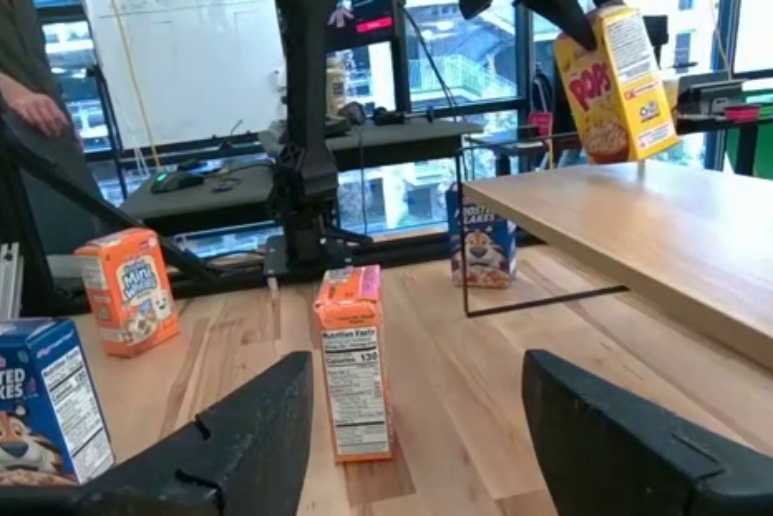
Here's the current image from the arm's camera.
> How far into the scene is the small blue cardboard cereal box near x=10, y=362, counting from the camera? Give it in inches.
The camera is 13.2 inches from the small blue cardboard cereal box near x=10, y=362.
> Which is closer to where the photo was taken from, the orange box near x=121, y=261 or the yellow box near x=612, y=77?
The yellow box is closer to the camera.
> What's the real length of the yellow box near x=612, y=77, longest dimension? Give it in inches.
About 5.1 inches, I think.
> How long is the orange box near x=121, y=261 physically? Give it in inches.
About 5.0 inches, I think.
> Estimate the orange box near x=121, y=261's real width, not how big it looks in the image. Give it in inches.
Roughly 3.2 inches.
